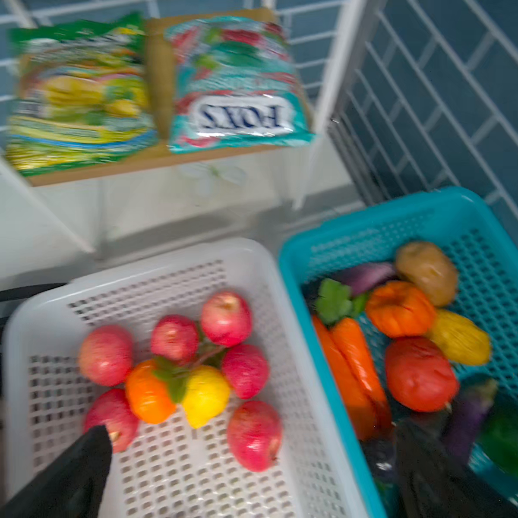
The purple eggplant near (475, 400) is positioned to the gripper's right.
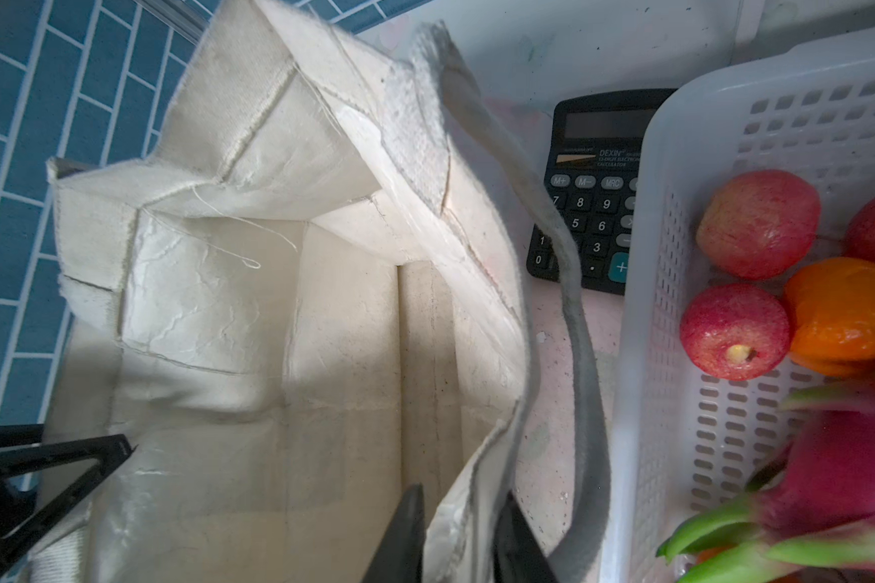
The white basket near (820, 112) is positioned to the gripper's right.
